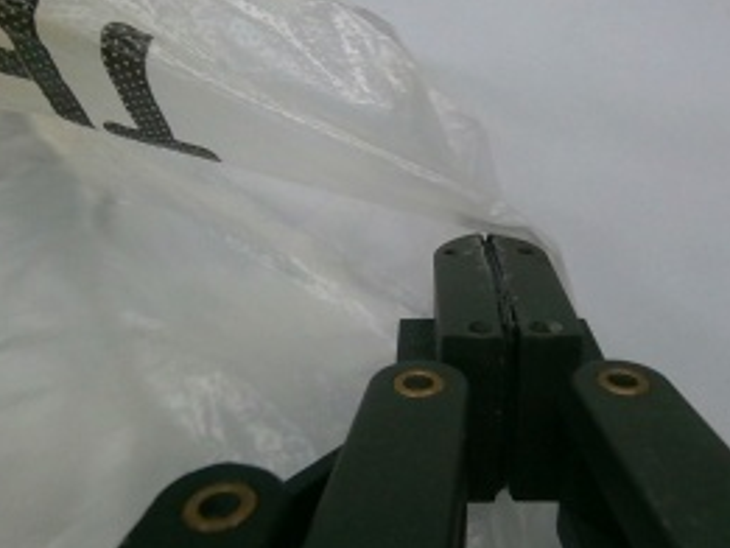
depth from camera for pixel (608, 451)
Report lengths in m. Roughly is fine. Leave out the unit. 0.06
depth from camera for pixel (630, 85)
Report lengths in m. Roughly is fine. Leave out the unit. 0.13
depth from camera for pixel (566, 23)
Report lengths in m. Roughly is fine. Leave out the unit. 0.14
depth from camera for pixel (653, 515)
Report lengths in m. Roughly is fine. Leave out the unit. 0.05
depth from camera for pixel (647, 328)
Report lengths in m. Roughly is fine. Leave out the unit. 0.11
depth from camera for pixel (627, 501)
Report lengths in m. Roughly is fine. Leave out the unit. 0.06
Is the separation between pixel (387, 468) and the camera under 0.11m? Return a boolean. true
